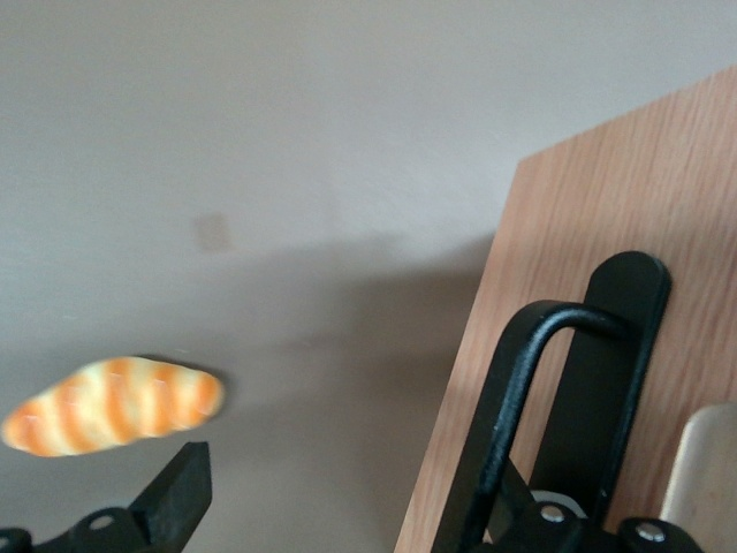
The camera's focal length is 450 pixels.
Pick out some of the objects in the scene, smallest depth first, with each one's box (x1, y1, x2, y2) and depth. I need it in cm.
1. wooden cabinet door: [395, 67, 737, 553], 16.2 cm
2. orange striped bread toy: [1, 357, 223, 456], 29.8 cm

